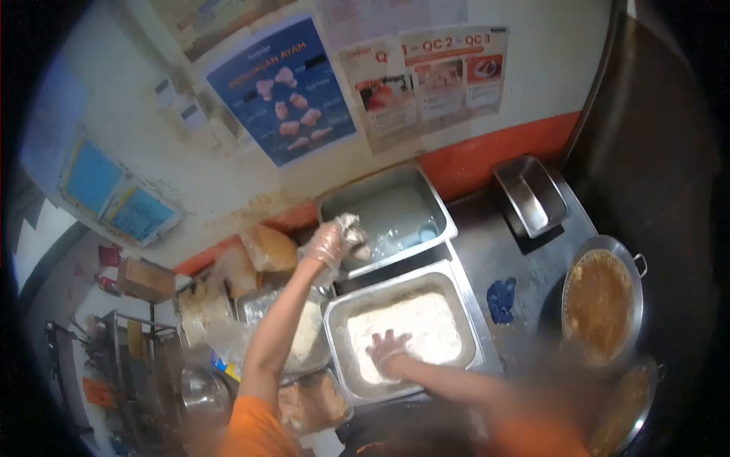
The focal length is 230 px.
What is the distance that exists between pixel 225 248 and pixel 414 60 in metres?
0.752

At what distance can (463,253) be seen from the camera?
85.9 cm

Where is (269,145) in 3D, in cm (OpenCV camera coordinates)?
(-22.3, -18.2, 45.8)

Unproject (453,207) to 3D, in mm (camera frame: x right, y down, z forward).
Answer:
(328, -86, 885)

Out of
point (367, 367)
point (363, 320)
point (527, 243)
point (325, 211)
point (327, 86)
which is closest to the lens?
point (327, 86)

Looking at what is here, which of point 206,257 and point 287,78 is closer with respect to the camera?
point 287,78

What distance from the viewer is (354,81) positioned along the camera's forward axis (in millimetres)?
397

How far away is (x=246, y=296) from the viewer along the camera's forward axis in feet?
2.214

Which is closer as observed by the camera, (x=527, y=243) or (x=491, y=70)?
(x=491, y=70)

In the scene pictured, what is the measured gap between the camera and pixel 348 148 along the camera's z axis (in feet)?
1.811

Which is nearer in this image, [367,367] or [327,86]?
[327,86]

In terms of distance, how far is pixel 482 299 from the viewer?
0.757m

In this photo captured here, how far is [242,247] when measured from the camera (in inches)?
25.51

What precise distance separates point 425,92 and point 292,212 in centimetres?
50.0

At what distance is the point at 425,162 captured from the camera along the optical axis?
26.90 inches

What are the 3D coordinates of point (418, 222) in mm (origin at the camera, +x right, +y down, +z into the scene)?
(139, -19, 673)

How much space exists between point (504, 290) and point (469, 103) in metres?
0.615

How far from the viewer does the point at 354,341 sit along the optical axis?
0.584 metres

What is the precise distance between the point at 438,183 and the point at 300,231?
1.640ft

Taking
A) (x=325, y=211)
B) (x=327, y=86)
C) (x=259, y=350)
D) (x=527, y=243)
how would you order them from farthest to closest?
1. (x=527, y=243)
2. (x=325, y=211)
3. (x=327, y=86)
4. (x=259, y=350)

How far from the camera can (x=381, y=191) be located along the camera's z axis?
0.686 metres

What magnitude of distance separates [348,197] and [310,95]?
343 mm

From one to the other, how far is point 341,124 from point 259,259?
0.408 meters
